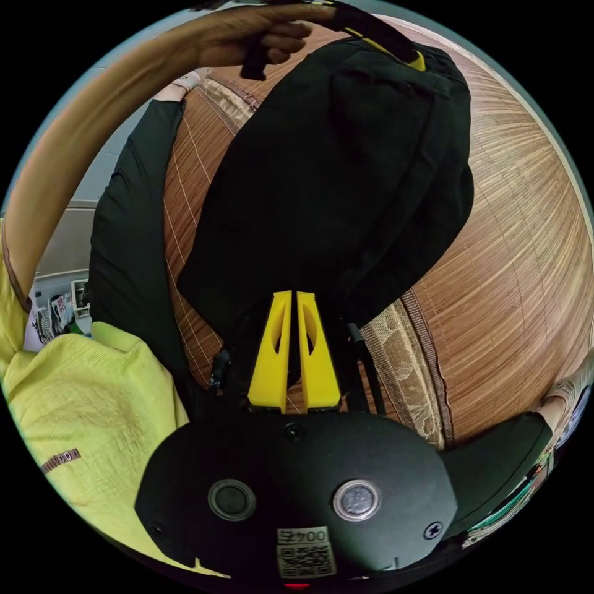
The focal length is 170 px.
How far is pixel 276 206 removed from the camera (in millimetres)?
144

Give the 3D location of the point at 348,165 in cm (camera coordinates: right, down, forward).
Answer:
(4.2, -11.5, 11.6)

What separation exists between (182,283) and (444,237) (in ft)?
0.955

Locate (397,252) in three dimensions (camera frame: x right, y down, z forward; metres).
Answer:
(0.072, -0.035, 0.110)

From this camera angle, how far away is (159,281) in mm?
249

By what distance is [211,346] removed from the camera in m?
0.238

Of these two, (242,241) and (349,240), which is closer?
(349,240)

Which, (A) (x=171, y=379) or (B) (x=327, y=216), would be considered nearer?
(B) (x=327, y=216)

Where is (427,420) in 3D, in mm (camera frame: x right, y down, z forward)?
(156, 143, 141)

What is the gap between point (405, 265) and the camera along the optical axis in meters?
0.110

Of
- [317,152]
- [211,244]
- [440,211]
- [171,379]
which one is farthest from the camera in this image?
[171,379]

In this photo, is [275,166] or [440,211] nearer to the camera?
[440,211]

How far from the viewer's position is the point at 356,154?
111mm

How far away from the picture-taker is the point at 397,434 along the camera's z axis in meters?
0.040

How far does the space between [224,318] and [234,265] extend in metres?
0.062

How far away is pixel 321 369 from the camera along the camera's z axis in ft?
0.230

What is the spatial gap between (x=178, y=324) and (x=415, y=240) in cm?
36.3

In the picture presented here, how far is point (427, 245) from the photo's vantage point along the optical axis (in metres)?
0.101

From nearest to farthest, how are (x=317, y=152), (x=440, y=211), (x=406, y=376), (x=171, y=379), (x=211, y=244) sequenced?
(x=440, y=211) < (x=317, y=152) < (x=406, y=376) < (x=211, y=244) < (x=171, y=379)

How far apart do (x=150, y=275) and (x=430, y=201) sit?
385mm

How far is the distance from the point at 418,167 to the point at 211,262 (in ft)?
0.726

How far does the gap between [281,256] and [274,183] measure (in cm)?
7.2

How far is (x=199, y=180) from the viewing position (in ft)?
0.625
